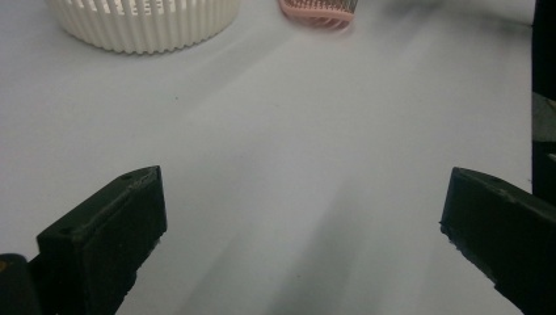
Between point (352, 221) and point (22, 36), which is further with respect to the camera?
point (22, 36)

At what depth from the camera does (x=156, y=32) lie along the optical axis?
0.626 ft

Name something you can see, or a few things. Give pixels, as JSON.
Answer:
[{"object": "brush", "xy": [319, 12]}]

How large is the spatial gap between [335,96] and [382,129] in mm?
42

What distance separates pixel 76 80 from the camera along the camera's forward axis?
18.2 centimetres

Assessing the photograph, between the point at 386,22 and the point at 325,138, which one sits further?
the point at 386,22

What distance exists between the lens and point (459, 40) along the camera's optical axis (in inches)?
12.00

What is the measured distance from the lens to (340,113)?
20.4cm

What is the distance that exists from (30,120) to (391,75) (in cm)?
25.6

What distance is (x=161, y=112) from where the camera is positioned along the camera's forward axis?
0.584 ft

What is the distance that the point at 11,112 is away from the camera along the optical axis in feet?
0.527

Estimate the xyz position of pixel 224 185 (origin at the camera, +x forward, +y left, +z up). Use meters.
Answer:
(0.154, 0.029, -0.015)

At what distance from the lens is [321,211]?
6.08 inches

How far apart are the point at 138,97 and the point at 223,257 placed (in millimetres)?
118

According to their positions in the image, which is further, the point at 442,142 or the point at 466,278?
the point at 442,142

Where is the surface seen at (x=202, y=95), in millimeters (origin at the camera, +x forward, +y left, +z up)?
(193, 51, 42)

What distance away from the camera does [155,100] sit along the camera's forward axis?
18.3 cm

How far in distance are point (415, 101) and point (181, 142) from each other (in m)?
0.180
